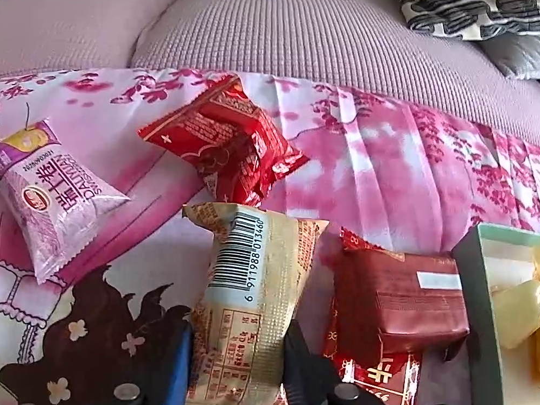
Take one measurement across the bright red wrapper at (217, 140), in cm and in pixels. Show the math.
Physical size ≈ 6.8 cm
Edges: (187, 104), (266, 196)
Size in pixels = sqrt((266 - 187)^2 + (196 - 104)^2) = 121 px
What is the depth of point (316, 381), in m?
0.084
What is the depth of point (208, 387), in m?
0.108
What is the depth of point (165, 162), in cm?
20.2
